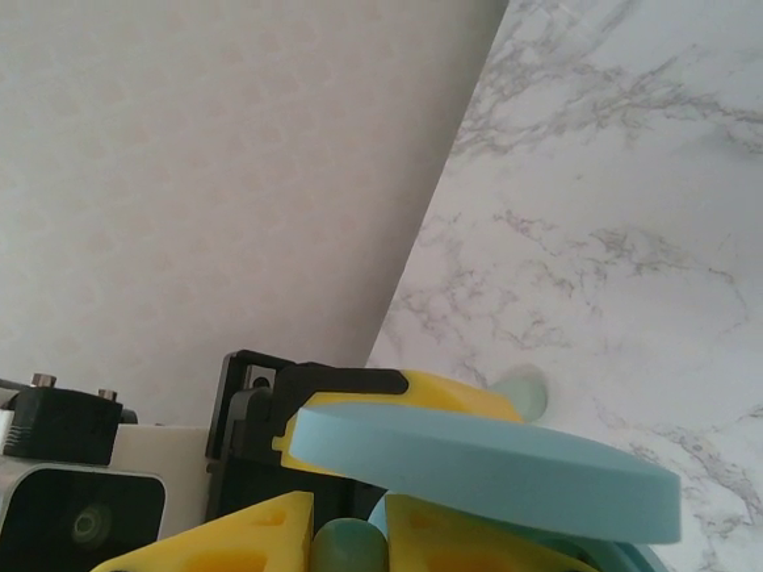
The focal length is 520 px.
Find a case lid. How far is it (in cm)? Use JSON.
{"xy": [533, 476], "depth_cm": 5.7}
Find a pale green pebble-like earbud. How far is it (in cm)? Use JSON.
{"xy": [349, 555], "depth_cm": 8.3}
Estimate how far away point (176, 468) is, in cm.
14.6
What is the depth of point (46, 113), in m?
0.557
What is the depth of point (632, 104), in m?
0.468
